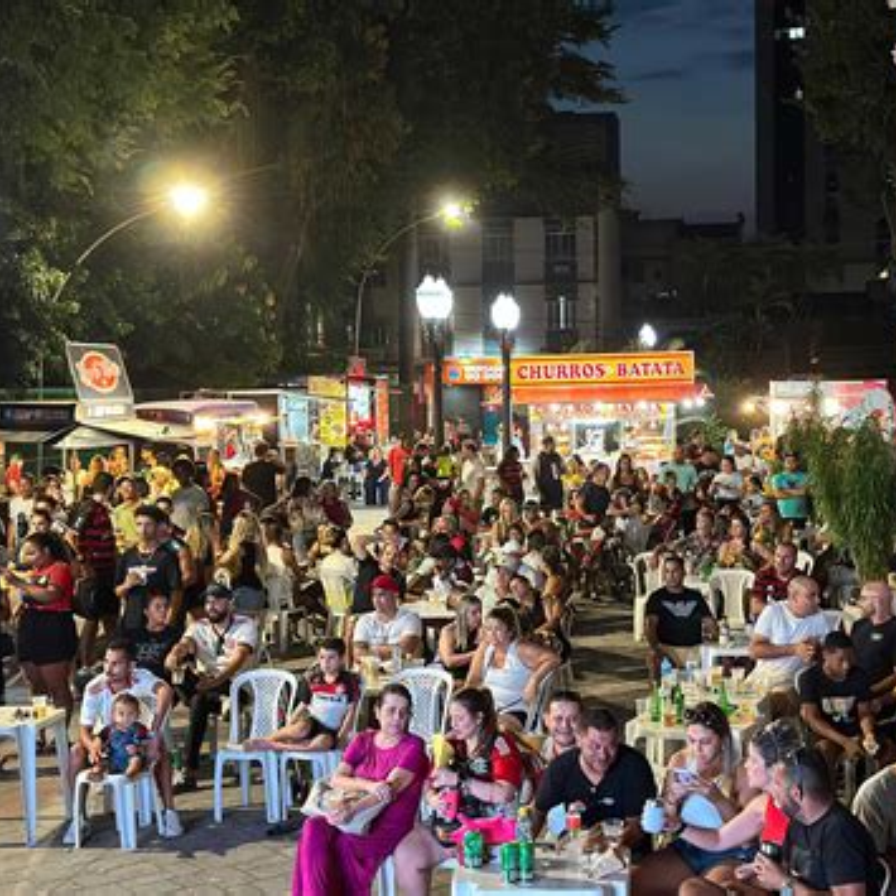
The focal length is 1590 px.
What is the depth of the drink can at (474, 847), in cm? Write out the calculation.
Opposite edges: (475, 830), (474, 868)
Physical size ≈ 16.0 cm
Apparent size = √((475 - 474)² + (868 - 830)²) = 38 px
Depth = focal length · physical size / apparent size = 1590 · 16.0 / 38 = 669.5 cm
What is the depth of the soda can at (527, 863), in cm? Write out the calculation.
Opposite edges: (525, 840), (528, 881)
Physical size ≈ 16.8 cm
Apparent size = √((528 - 525)² + (881 - 840)²) = 41 px
Depth = focal length · physical size / apparent size = 1590 · 16.8 / 41 = 651.5 cm
